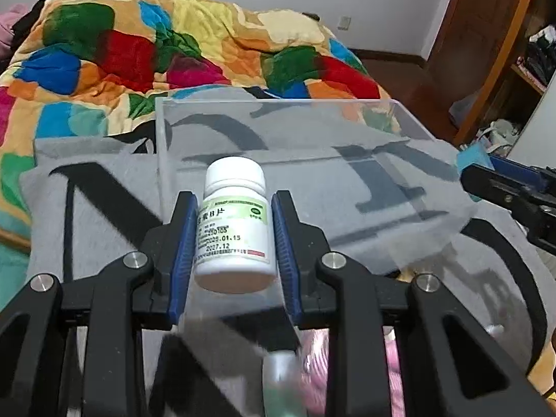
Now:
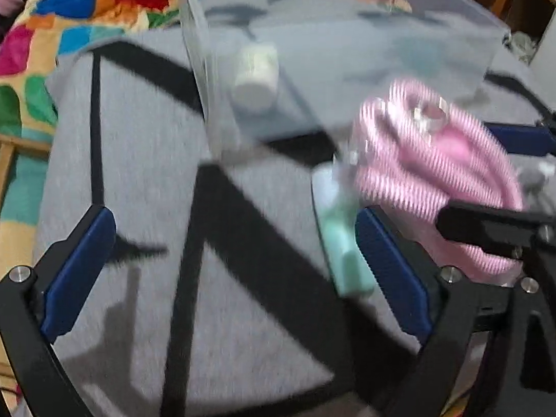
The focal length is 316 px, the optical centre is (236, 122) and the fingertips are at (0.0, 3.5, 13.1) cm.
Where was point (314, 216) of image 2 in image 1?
[262, 400]
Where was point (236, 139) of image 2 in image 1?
[199, 312]
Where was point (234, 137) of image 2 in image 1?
[197, 310]
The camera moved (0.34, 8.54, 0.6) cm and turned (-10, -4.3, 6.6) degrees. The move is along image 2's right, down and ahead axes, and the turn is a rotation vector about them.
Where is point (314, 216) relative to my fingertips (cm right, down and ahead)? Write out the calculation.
Same point in image 1: (262, 400)
Lens distortion: too large to triangulate
Depth: about 15.9 cm
Right of the camera: about 4.2 cm
Down from the camera: about 5.0 cm
Offset = (right, down, depth) - fingertips = (4.2, 5.0, 15.9) - (0.0, 3.5, 13.1) = (4.2, 1.5, 2.8) cm
Would the fingertips close on that exact spot? no
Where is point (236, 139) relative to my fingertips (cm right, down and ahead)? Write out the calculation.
Same point in image 1: (199, 312)
Lens distortion: too large to triangulate
Depth: about 18.9 cm
Right of the camera = (x - centre x) * depth / focal length = (236 - 236) * 18.9 / 316 = 0.0 cm
Down from the camera = (y - centre y) * depth / focal length = (139 - 122) * 18.9 / 316 = 1.0 cm
Offset = (right, down, depth) - fingertips = (0.0, 1.0, 18.9) - (0.0, 3.5, 13.1) = (0.0, -2.5, 5.8) cm
Would the fingertips close on that exact spot? no
